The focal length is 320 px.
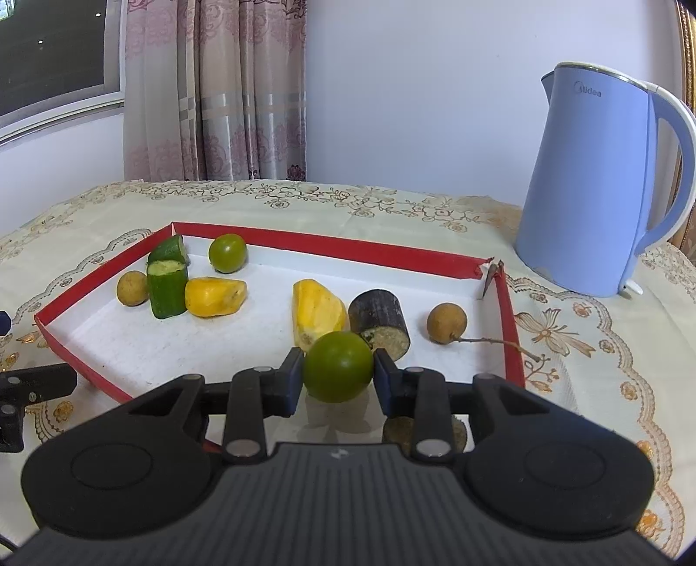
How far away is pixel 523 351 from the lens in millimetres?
192

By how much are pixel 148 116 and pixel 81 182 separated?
320mm

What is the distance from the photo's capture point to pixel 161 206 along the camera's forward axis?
45.7cm

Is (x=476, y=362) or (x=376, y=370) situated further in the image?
(x=476, y=362)

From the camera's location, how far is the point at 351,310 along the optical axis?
0.204 meters

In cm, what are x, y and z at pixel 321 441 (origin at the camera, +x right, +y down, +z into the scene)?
(-0.8, 8.3, 14.7)

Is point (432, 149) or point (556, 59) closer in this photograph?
point (556, 59)

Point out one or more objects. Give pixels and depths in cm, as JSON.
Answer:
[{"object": "red tray", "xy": [278, 240], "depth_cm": 28.6}, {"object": "green round fruit", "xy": [339, 366], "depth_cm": 12.3}]

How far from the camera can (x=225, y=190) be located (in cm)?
51.0

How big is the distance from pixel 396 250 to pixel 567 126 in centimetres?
21.7

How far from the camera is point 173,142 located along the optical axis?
2.540 feet

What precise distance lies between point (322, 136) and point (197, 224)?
3.342 feet

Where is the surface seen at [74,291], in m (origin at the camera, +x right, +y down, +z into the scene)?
(-0.219, 0.013, 0.204)

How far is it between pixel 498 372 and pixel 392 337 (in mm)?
66

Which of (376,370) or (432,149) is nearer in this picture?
(376,370)

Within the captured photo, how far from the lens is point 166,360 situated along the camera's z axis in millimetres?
188

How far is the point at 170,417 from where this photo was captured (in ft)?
0.206

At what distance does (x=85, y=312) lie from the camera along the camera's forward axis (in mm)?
215
